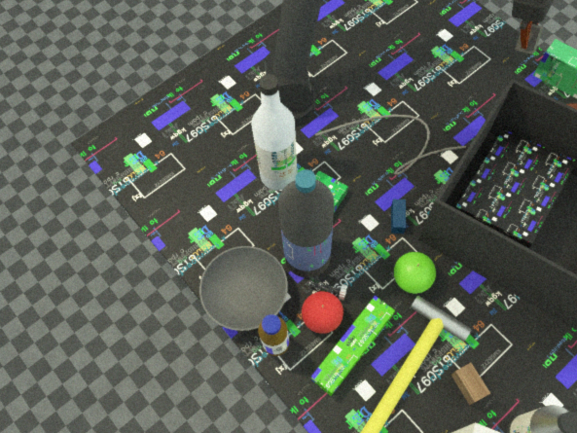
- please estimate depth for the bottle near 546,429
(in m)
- Around 0.85 m.
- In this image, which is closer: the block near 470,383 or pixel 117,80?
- The block near 470,383.
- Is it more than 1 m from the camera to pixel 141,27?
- Yes.
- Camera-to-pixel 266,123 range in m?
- Around 1.01 m.
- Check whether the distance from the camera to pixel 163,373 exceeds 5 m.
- No.
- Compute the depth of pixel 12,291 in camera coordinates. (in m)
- Around 2.08 m.
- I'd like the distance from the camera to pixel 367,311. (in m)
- Around 1.05 m.
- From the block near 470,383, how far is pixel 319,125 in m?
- Around 0.60 m.
